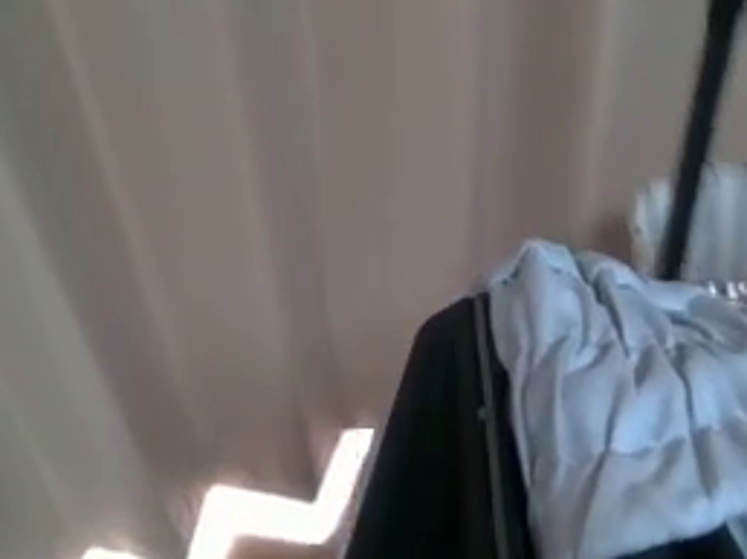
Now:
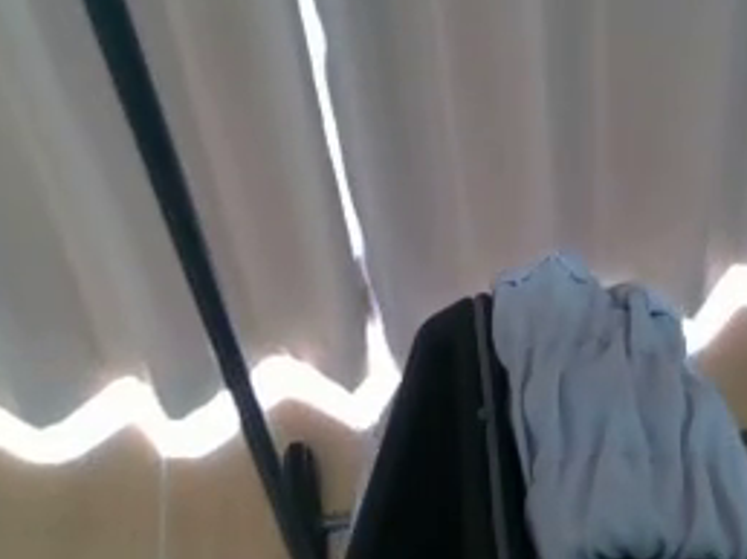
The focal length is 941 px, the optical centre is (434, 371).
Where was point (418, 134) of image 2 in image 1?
out of view
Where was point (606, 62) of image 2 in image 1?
[152, 317]
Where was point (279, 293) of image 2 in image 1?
out of view
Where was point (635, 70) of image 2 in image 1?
[186, 320]
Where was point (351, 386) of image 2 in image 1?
out of view
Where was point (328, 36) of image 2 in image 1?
out of view
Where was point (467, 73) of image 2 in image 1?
out of view
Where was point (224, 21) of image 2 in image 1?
out of view
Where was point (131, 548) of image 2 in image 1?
out of view
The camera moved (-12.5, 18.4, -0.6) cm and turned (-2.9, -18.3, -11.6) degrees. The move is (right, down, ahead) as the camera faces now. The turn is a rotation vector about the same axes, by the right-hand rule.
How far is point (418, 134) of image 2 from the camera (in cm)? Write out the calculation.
In image 1: out of view, so can't triangulate
Depth by eye ≈ 95.5 cm
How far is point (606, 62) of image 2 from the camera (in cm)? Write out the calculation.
In image 1: (152, 317)
Lens distortion: small
Without the rotation = (152, 317) rotated by (2.9, 18.3, 11.6) degrees = (479, 248)
Parallax in y = 248 − 62 = 186 px
Pixels from centre = 248 − 371 = -123 px
Depth = (focal length × move down − pixels from centre × move ahead) / parallax = (941 × 18.4 − (-123) × (-0.6)) / 186 = (17314.4 − 73.8) / 186 = 17240.6 / 186 = 92.7 cm
